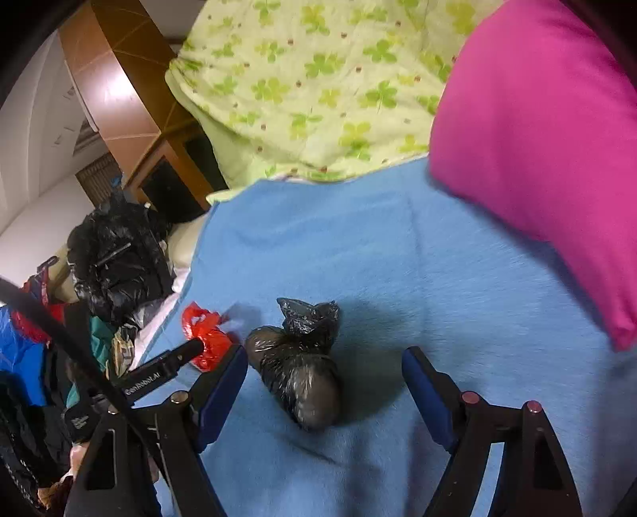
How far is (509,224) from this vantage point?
18.5cm

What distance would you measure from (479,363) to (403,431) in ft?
0.220

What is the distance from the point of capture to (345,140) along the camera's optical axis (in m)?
0.578

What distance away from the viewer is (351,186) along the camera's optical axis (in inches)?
18.43

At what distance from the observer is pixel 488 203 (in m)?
0.200

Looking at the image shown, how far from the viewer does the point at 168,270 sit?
0.649m

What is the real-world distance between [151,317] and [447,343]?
2.316 feet

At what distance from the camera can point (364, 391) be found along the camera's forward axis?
0.537 ft

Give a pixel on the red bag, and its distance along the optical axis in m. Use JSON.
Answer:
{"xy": [207, 338], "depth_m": 0.251}

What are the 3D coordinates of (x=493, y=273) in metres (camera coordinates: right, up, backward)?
(0.145, 0.006, -0.171)

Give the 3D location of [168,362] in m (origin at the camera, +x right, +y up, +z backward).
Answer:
(-0.125, -0.066, -0.162)

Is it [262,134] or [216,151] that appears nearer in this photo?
[262,134]

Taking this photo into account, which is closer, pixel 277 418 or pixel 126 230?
pixel 277 418

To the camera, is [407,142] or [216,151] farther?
[216,151]

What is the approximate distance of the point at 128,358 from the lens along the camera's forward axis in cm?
44.0

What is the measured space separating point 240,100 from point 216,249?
1.863ft

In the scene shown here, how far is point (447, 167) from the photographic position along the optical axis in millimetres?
257

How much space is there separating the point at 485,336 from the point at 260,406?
19.8cm
